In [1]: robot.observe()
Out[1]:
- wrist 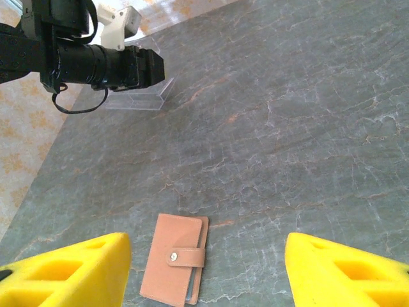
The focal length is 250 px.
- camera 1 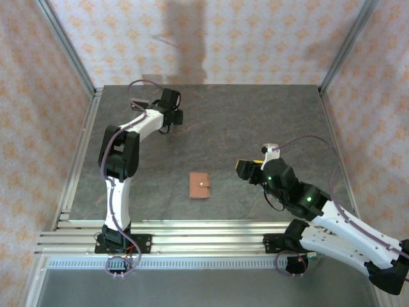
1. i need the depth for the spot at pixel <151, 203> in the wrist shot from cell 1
40.6 centimetres
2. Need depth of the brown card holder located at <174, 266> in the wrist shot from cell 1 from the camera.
31.1 centimetres
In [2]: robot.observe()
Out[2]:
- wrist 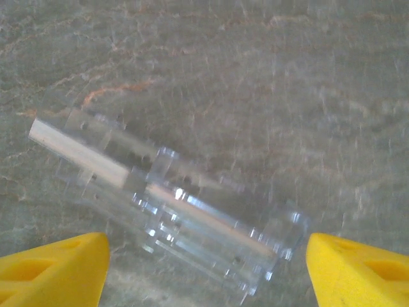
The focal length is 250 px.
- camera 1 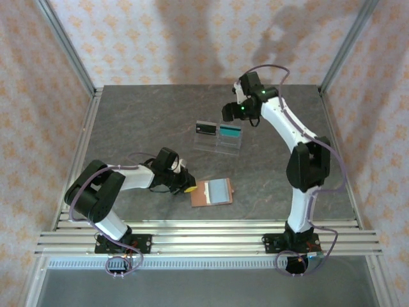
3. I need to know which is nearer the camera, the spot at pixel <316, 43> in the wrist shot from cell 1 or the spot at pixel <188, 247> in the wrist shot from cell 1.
the spot at pixel <188, 247> in the wrist shot from cell 1
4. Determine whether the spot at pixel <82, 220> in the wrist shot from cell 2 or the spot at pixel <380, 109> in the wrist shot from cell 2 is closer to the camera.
the spot at pixel <380, 109> in the wrist shot from cell 2
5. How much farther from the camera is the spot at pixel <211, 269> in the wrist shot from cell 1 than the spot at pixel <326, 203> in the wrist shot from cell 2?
7.6 centimetres
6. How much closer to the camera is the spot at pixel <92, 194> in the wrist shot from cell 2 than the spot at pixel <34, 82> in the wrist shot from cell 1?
45.5 centimetres
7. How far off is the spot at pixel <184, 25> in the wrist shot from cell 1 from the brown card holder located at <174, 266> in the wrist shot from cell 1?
57.3 centimetres
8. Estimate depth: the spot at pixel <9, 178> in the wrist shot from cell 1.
66.5 centimetres
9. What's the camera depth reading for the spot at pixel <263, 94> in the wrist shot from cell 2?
24.6 centimetres
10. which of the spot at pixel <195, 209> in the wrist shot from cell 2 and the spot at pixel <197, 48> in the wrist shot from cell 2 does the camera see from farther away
the spot at pixel <197, 48> in the wrist shot from cell 2
